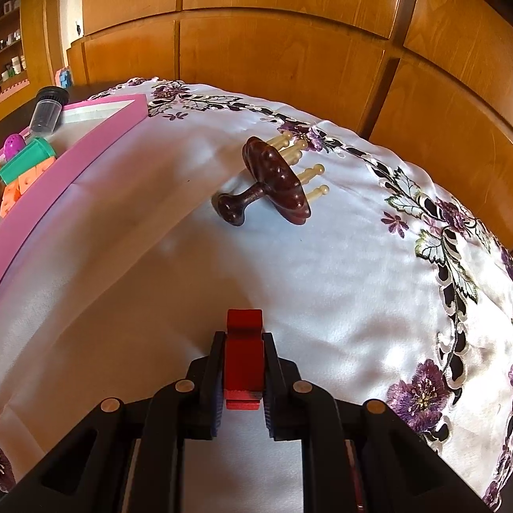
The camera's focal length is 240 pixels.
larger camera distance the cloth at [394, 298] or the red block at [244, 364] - The cloth.
